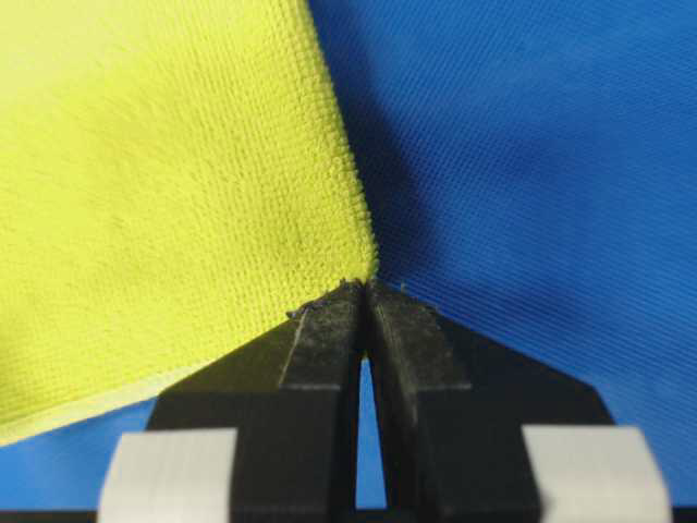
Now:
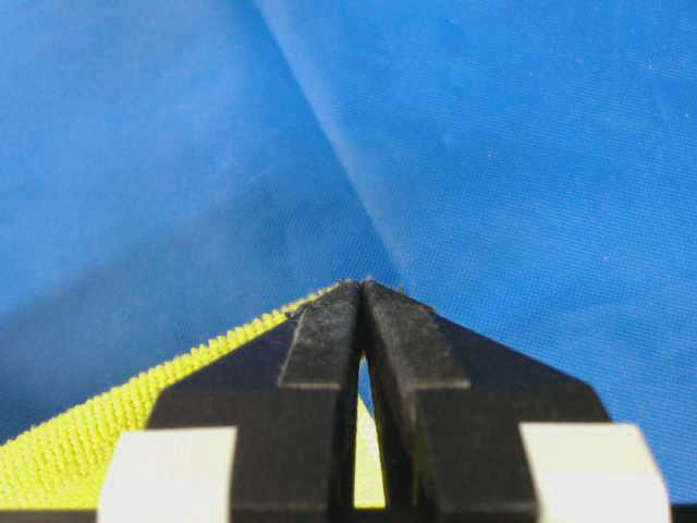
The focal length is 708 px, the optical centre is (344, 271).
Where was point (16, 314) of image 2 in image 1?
out of view
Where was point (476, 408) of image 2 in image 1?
on the gripper
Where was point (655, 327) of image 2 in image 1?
out of view
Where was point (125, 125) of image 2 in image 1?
out of view
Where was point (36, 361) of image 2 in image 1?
out of view
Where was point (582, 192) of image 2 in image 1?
out of view
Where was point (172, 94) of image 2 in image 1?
out of view
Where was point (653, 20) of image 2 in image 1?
out of view
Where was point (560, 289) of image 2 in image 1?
out of view
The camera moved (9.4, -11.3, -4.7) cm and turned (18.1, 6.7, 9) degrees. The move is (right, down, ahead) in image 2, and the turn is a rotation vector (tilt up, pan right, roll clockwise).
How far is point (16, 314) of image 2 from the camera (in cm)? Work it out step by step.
Same point in image 1: out of view, so can't triangulate
Estimated depth ~ 27.8 cm
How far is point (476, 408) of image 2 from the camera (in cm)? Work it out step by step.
Same point in image 1: it moves with the camera, so can't triangulate
Estimated depth ~ 8.0 cm
